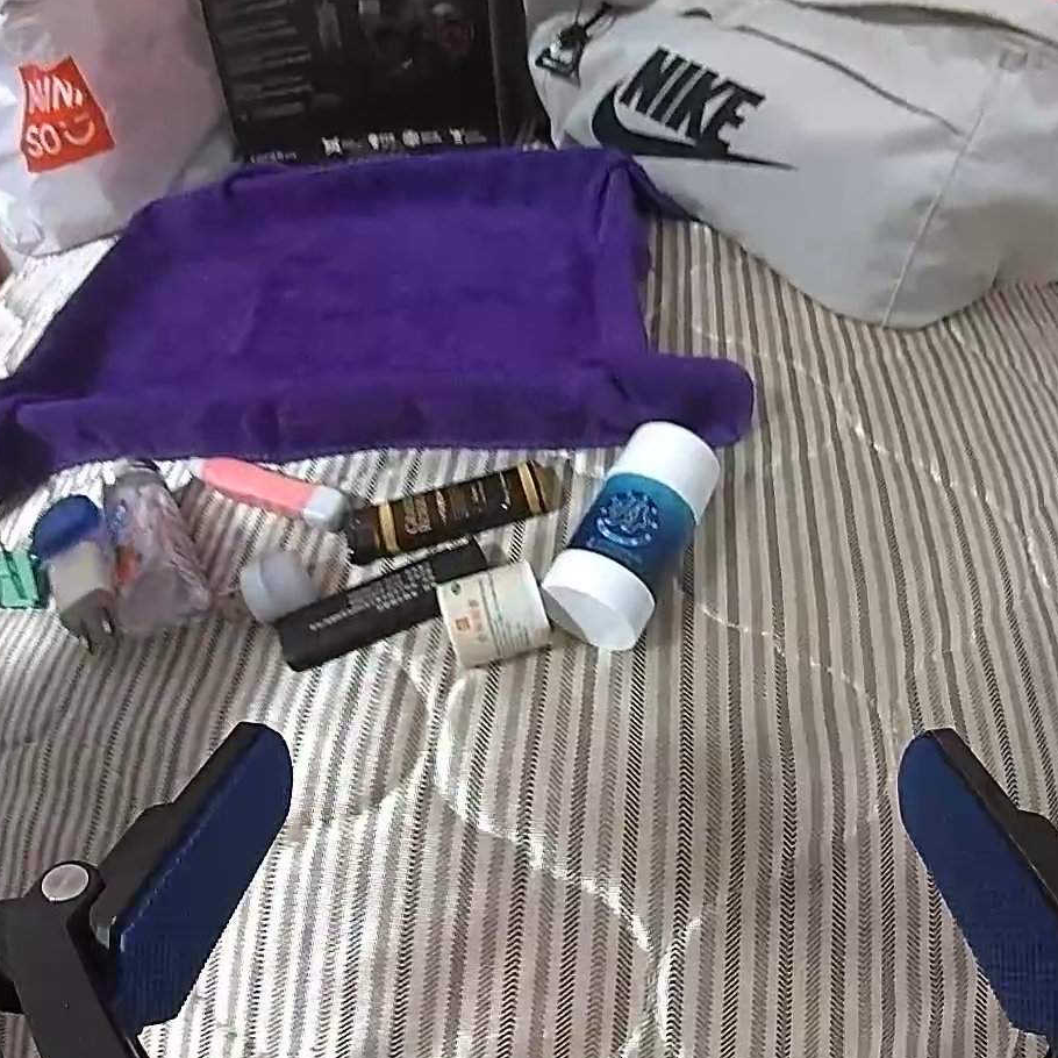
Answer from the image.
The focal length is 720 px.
Could a parallel gripper set to 8 centimeters close around the small white jar? Yes or no? Answer: yes
Depth of the purple cloth tray from the viewer? In cm, please. Answer: 34.5
How far is the small white jar at (492, 620) away from the blue-and-white bottle at (637, 533)? In cm, please. Answer: 5.3
Compare the blue-and-white bottle with the pink tube: which one is closer to the camera? Answer: blue-and-white bottle
